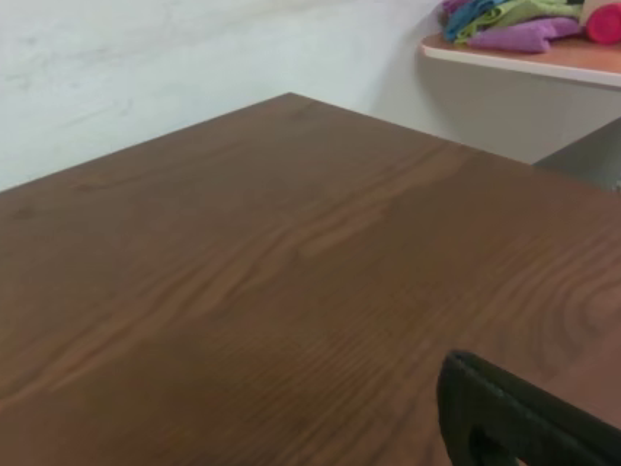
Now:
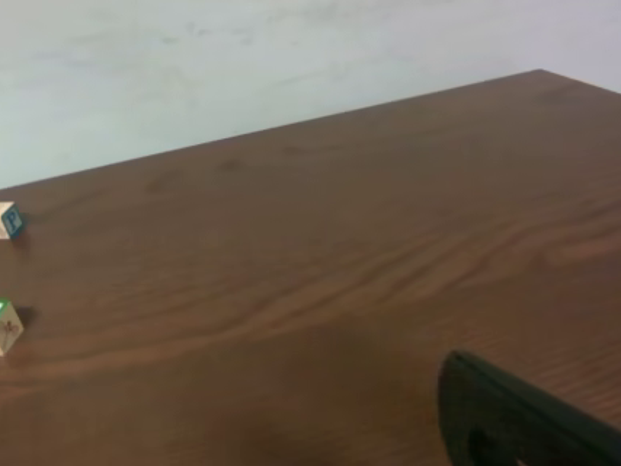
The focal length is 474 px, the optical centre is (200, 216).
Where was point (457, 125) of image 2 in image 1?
[230, 148]
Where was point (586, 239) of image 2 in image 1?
[329, 231]
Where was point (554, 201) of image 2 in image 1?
[305, 203]
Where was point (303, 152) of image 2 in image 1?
[96, 189]
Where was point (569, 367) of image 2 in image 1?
[321, 343]
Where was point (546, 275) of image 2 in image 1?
[302, 268]
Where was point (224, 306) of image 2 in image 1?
[20, 362]
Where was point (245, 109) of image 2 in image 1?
[34, 154]
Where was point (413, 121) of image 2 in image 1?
[194, 148]
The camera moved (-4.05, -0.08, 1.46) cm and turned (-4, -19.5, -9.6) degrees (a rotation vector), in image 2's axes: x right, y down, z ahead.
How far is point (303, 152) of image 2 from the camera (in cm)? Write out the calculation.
In image 1: (96, 189)
Lens distortion: small
Corrected for the turn = (96, 189) rotated by (4, 19.5, 9.6) degrees = (267, 153)
Disparity in x = 267 − 303 = -36 px
Pixels from centre = 267 − 200 = 67 px
Depth = (focal length × move right − pixels from centre × move ahead) / disparity = (474 × (-4.05) − 67 × 1.46) / (-36) = (-1919.7 − 97.82) / (-36) = -2017.52 / (-36) = 56.0 cm
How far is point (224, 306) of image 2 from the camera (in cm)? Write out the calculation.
In image 1: (20, 362)
Lens distortion: small
Corrected for the turn = (20, 362) rotated by (4, 19.5, 9.6) degrees = (173, 301)
Disparity in x = 173 − 224 = -51 px
Pixels from centre = 173 − 200 = -27 px
Depth = (focal length × move right − pixels from centre × move ahead) / disparity = (474 × (-4.05) − (-27) × 1.46) / (-51) = (-1919.7 − (-39.42)) / (-51) = -1880.28 / (-51) = 36.9 cm
